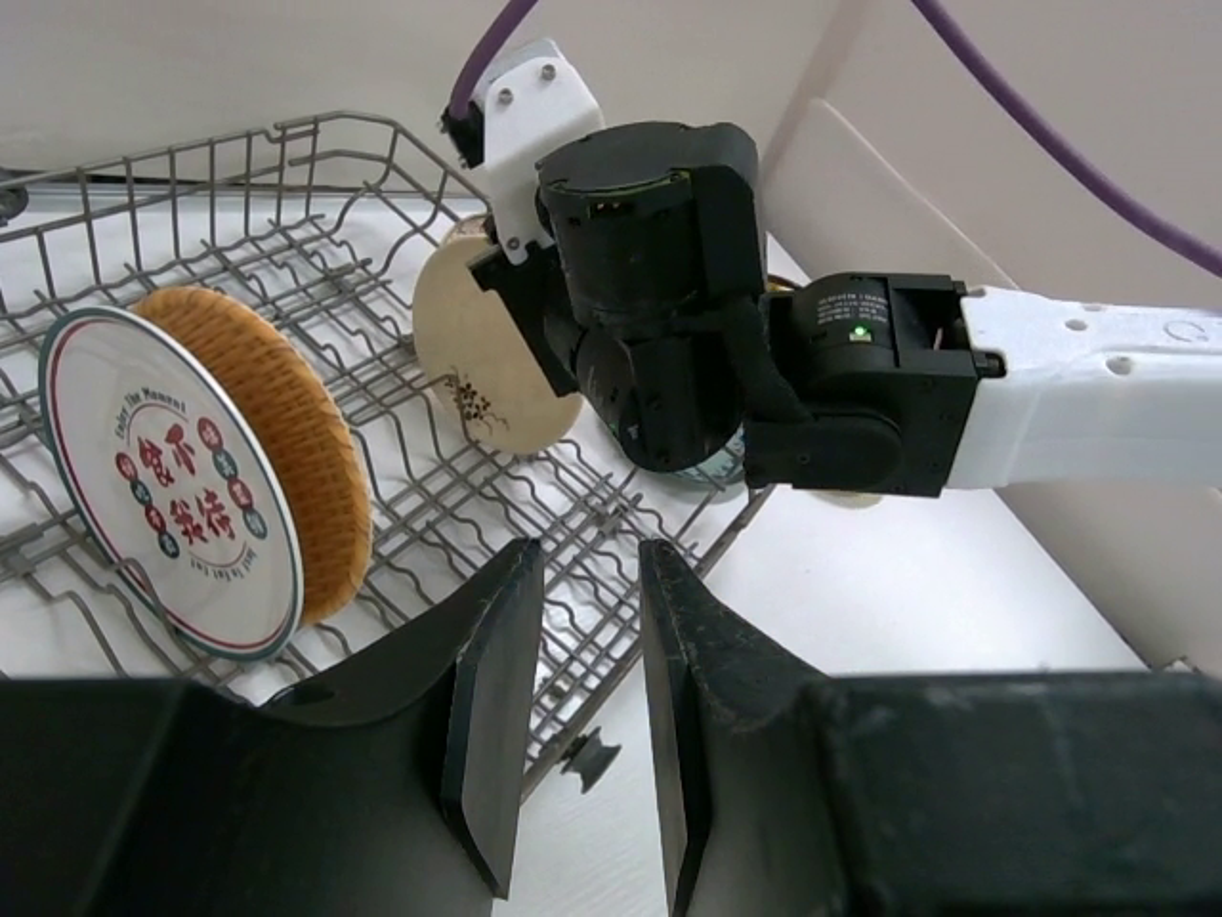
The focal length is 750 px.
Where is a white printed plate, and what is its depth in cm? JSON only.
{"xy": [163, 490], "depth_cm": 35.9}
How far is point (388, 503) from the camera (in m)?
0.49
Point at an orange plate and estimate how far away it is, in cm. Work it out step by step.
Pixel: (287, 430)
Endpoints: (198, 286), (358, 589)
Apparent size = √((358 − 198)² + (589 − 286)²) = 343 px
Physical size ≈ 15.1 cm
Depth = focal length × physical size ÷ apparent size = 750 × 15.1 ÷ 343 = 33.0 cm
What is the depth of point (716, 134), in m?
0.23
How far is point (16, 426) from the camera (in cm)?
42.3
